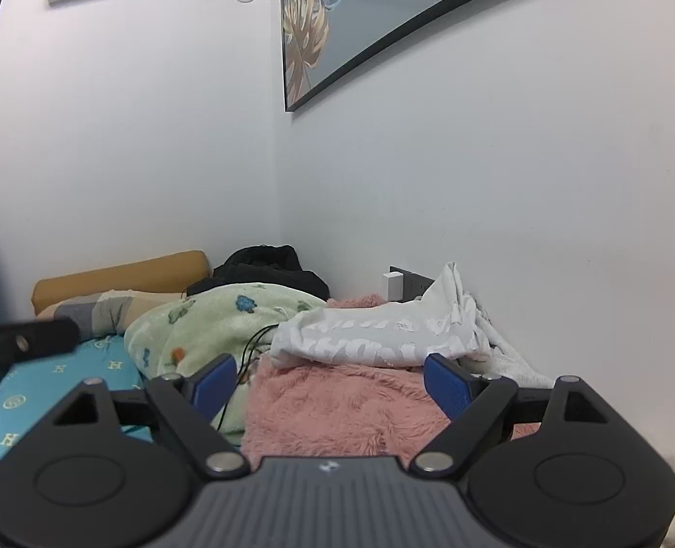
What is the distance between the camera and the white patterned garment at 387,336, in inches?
17.3 inches.
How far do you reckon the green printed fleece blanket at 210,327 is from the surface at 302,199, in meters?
0.740 meters.
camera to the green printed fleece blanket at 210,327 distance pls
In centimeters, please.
69.8 centimeters.
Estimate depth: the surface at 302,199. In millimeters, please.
1313 millimeters.
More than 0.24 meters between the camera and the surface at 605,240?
Yes.
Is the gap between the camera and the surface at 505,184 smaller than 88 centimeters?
Yes.
